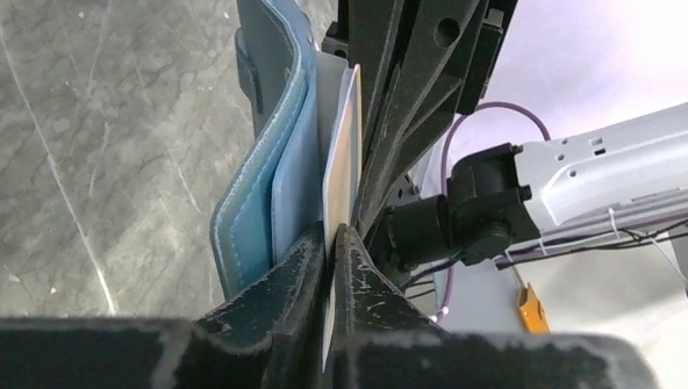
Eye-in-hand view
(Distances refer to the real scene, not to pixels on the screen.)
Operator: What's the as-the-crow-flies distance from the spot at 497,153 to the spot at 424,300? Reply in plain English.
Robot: It's about 196 mm.
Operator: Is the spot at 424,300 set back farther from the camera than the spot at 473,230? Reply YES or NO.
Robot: YES.
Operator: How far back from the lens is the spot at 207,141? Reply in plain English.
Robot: Around 342 mm.
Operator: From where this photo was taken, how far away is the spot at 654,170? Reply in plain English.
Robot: It's about 369 mm away.
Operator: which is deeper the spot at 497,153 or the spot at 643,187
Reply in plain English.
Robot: It would be the spot at 497,153.
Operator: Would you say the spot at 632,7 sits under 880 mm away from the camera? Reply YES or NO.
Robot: YES.
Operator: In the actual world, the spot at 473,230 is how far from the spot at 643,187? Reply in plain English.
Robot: Looks like 136 mm.
